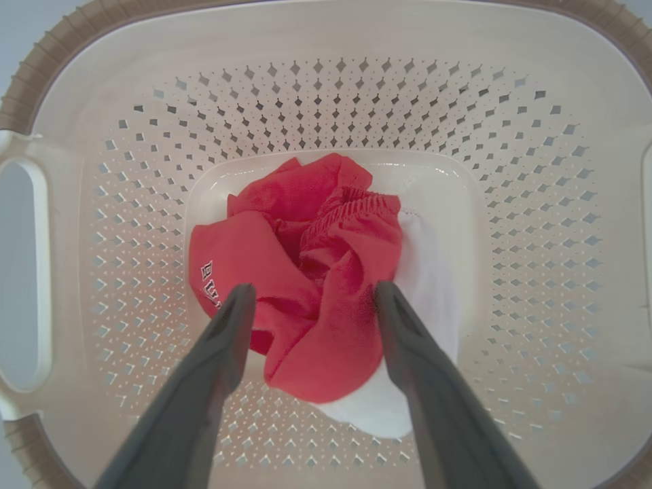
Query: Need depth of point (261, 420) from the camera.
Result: about 0.20 meters
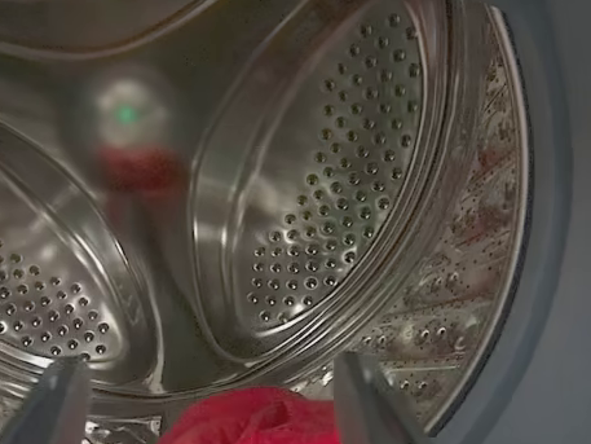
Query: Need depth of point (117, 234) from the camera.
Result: about 0.49 meters
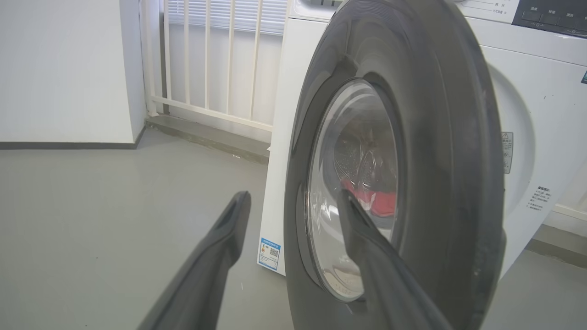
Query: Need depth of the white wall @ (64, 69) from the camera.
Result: about 1.05 meters
